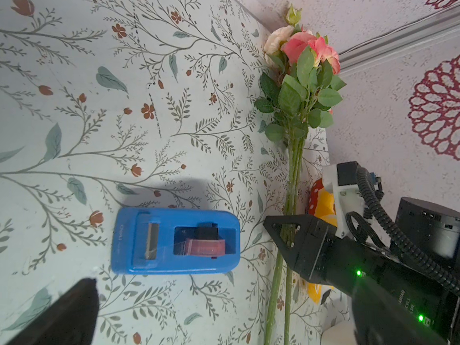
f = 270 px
* **real length of the blue tape dispenser at (x=173, y=240):** 11.5 centimetres.
* **estimated depth of the blue tape dispenser at (x=173, y=240):** 24.1 centimetres.
